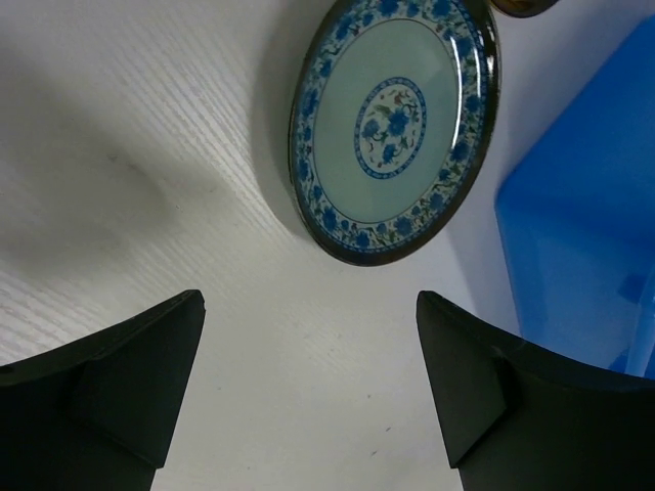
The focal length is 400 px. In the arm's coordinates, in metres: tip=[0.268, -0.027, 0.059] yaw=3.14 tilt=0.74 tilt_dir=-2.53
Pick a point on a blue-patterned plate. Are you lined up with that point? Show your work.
Blue-patterned plate: pixel (396, 101)
Spot straight below the gripper: (244, 239)
Offset right in the picture ≈ 0.092 m
Offset up in the picture ≈ 0.054 m
Picture right, in the arm's axes = (cos(yaw), sin(yaw)) = (cos(3.14), sin(3.14)) = (-1.000, 0.002)
Picture up, in the arm's axes = (-sin(yaw), cos(yaw)) = (-0.002, -1.000)
Move = offset right · picture right + offset up · picture up = 0.092 · (-1.000, 0.002) + 0.054 · (-0.002, -1.000) = (-0.092, -0.054) m
New position = tip + move = (0.268, -0.027) + (-0.092, -0.054) = (0.176, -0.081) m
Length of the move = √((-0.092)² + (-0.054)²) = 0.107 m
Lined up (within 0.02 m)? 0.107 ≥ 0.02, so no
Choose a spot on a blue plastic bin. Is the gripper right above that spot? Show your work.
Blue plastic bin: pixel (576, 205)
Spot straight below the gripper: (244, 239)
Offset right in the picture ≈ 0.212 m
Offset up in the picture ≈ -0.016 m (as if seen from straight overhead; perspective puts the point's pixel above the landing spot)
Picture right, in the arm's axes = (cos(yaw), sin(yaw)) = (cos(3.14), sin(3.14)) = (-1.000, 0.002)
Picture up, in the arm's axes = (-sin(yaw), cos(yaw)) = (-0.002, -1.000)
Move = offset right · picture right + offset up · picture up = 0.212 · (-1.000, 0.002) + (-0.016) · (-0.002, -1.000) = (-0.212, 0.016) m
New position = tip + move = (0.268, -0.027) + (-0.212, 0.016) = (0.056, -0.011) m
Length of the move = √((-0.212)² + 0.016²) = 0.213 m
Lined up (within 0.02 m)? 0.213 ≥ 0.02, so no
